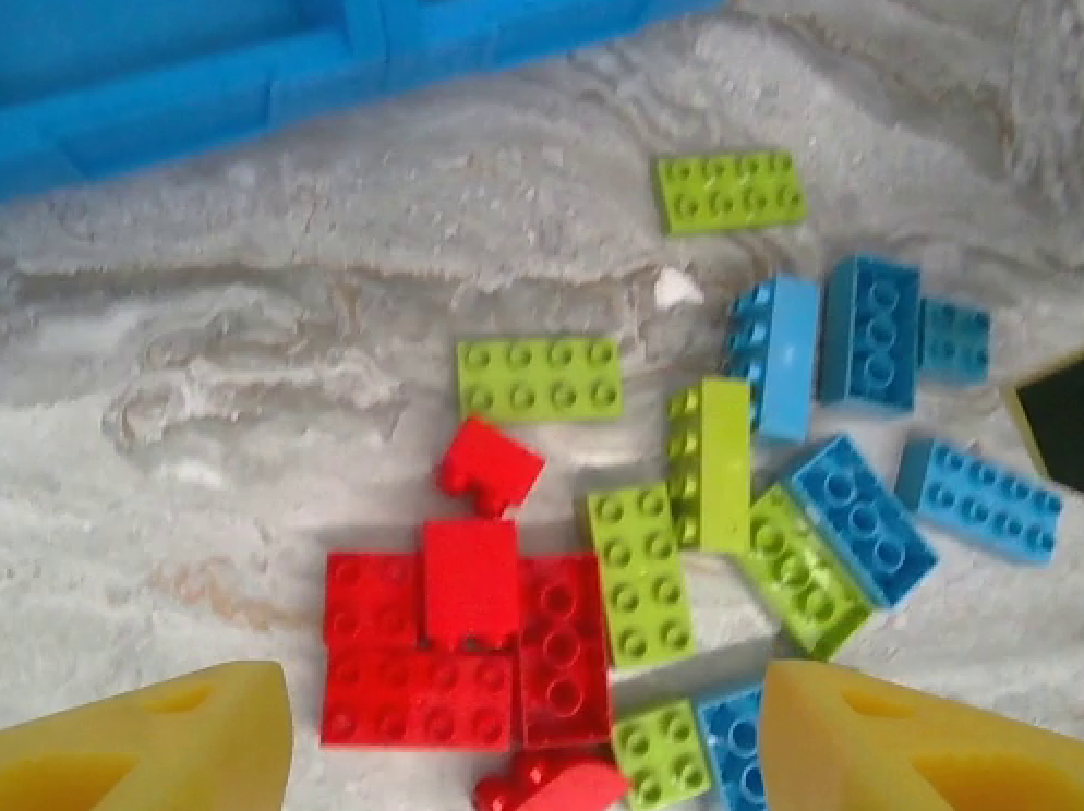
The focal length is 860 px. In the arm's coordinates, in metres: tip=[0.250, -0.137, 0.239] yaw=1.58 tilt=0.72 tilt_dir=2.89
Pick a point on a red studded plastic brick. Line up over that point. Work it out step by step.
Red studded plastic brick: pixel (387, 696)
Going straight down, the gripper lands at: (394, 639)
Offset right in the image: about -0.002 m
Offset up in the image: about -0.019 m
Image right, in the arm's axes = (cos(yaw), sin(yaw)) = (cos(1.58), sin(1.58)) = (-0.009, 1.000)
Image up, in the arm's axes = (-sin(yaw), cos(yaw)) = (-1.000, -0.009)
Move = offset right * image right + offset up * image up = -0.002 * (-0.009, 1.000) + (-0.019) * (-1.000, -0.009) = (0.019, -0.002) m
New position = tip + move = (0.250, -0.137) + (0.019, -0.002) = (0.269, -0.139) m
Length of the move = sqrt(0.019^2 + (-0.002)^2) = 0.019 m
Lined up to begin with (within 0.02 m)? 0.019 < 0.02, so yes
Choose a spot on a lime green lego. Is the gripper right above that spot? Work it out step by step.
Lime green lego: pixel (513, 380)
Going straight down, the gripper lands at: (394, 639)
Offset right in the image: about 0.043 m
Offset up in the image: about 0.094 m
Image right, in the arm's axes = (cos(yaw), sin(yaw)) = (cos(1.58), sin(1.58)) = (-0.009, 1.000)
Image up, in the arm's axes = (-sin(yaw), cos(yaw)) = (-1.000, -0.009)
Move = offset right * image right + offset up * image up = 0.043 * (-0.009, 1.000) + 0.094 * (-1.000, -0.009) = (-0.094, 0.042) m
New position = tip + move = (0.250, -0.137) + (-0.094, 0.042) = (0.156, -0.095) m
Length of the move = sqrt((-0.094)^2 + 0.042^2) = 0.103 m
Lined up (within 0.02 m)? 0.103 >= 0.02, so no
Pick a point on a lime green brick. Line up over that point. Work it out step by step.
Lime green brick: pixel (659, 751)
Going straight down, the gripper lands at: (394, 639)
Offset right in the image: about 0.094 m
Offset up in the image: about -0.040 m
Image right, in the arm's axes = (cos(yaw), sin(yaw)) = (cos(1.58), sin(1.58)) = (-0.009, 1.000)
Image up, in the arm's axes = (-sin(yaw), cos(yaw)) = (-1.000, -0.009)
Move = offset right * image right + offset up * image up = 0.094 * (-0.009, 1.000) + (-0.040) * (-1.000, -0.009) = (0.039, 0.094) m
New position = tip + move = (0.250, -0.137) + (0.039, 0.094) = (0.289, -0.043) m
Length of the move = sqrt(0.039^2 + 0.094^2) = 0.102 m
Lined up to begin with (within 0.02 m)? 0.102 >= 0.02, so no
